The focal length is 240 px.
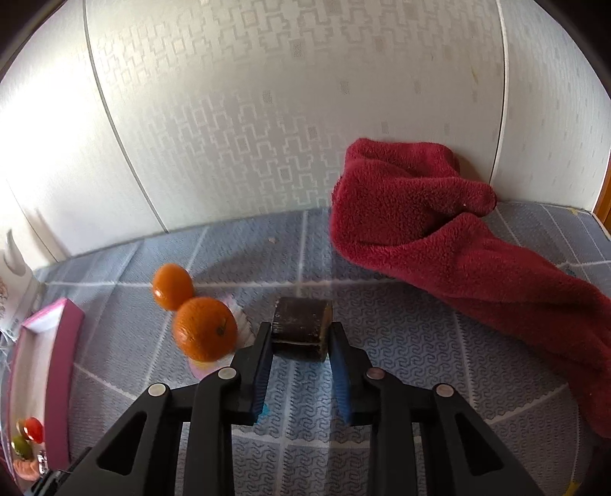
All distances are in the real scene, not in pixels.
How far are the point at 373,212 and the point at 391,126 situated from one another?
0.112 metres

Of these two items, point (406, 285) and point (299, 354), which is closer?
point (299, 354)

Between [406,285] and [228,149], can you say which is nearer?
[406,285]

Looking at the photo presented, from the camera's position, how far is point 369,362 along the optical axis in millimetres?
88

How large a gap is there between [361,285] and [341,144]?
4.81 inches

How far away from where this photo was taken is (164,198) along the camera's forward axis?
227 mm

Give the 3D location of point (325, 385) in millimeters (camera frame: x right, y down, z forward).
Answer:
(14, 65, 117)

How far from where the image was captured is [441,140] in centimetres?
16.7

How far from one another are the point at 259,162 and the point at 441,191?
156 mm

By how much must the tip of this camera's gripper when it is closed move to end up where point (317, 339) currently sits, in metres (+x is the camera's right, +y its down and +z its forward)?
(0.007, -0.001, -0.020)

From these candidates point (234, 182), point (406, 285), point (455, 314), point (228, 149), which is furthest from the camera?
point (234, 182)

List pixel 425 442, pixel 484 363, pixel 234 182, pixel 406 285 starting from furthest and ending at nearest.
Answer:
pixel 234 182 → pixel 406 285 → pixel 484 363 → pixel 425 442

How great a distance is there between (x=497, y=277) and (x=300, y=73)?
0.633ft

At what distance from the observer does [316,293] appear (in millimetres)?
161

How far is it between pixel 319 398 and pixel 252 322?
6.7 cm

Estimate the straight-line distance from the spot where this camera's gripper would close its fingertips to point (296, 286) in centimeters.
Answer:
4.4

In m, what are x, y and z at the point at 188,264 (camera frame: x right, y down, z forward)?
(-0.105, -0.001, 0.204)

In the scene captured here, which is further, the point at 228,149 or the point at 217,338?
the point at 228,149

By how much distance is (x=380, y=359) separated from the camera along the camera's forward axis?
0.121 meters

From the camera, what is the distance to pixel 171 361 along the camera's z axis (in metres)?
0.139

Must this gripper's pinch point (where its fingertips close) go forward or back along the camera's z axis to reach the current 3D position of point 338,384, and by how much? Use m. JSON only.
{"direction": "back", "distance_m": 0.046}

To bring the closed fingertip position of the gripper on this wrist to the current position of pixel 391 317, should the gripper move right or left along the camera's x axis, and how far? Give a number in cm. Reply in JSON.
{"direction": "right", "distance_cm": 5.6}

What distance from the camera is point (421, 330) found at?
0.127 meters

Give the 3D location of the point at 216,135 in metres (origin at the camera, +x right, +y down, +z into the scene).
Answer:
(-0.075, -0.117, 0.177)

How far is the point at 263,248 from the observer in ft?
0.656

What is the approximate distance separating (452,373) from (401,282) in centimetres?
7.2

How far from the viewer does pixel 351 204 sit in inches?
4.65
